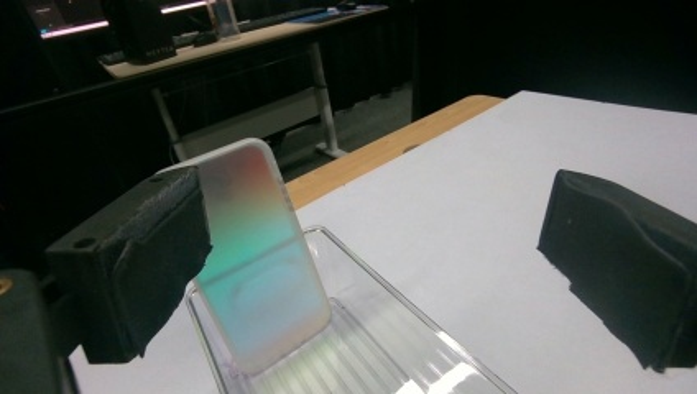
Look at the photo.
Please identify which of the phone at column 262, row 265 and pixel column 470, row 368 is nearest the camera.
Pixel column 470, row 368.
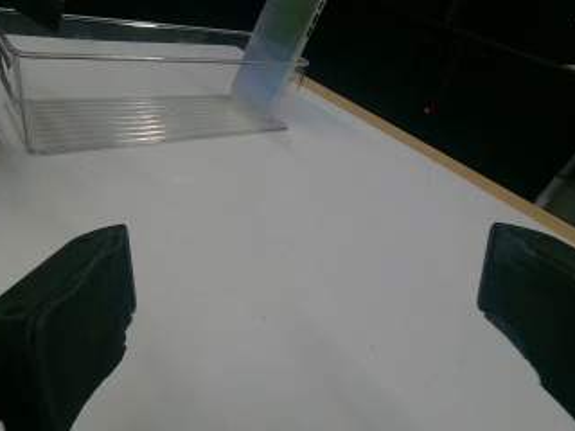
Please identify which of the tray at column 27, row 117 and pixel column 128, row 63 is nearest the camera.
The tray at column 27, row 117.
